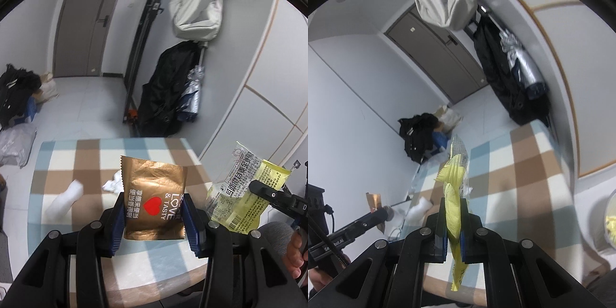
The spot at (474, 87): more than 100 cm from the lens or not? Format: JSON
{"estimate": true}

Roughly how far is the spot at (560, 81) from the spot at (505, 170) in the actual scene? [centimeters] Format: JSON
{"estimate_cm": 24.0}

I'd like the distance from the camera to the spot at (568, 140). [centimeters] Format: JSON
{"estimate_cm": 36.8}

Can you see whether the spot at (449, 58) or the spot at (487, 248) is farther from the camera? Format: JSON
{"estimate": "spot at (449, 58)"}

Let me know the depth of the spot at (538, 62). [centimeters] Format: JSON
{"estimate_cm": 29.1}

What's the spatial distance between the spot at (474, 87) and the spot at (568, 140)? [centimeters] Format: JSON
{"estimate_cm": 229.0}

depth from camera for the spot at (505, 170)
[centimeters] Format: JSON
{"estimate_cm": 30.7}

